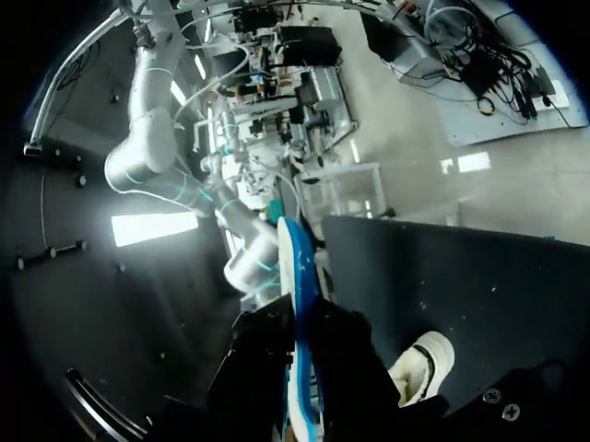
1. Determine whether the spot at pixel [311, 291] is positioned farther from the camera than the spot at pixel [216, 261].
No.
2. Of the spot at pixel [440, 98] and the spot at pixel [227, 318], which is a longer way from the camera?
The spot at pixel [227, 318] is farther.
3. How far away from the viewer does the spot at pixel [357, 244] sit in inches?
Its depth is about 18.5 in.
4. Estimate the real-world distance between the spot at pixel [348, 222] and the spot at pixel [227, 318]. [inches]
Best guess: 188.8 in.
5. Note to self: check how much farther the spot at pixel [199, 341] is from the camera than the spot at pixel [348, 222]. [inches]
About 105.3 in.
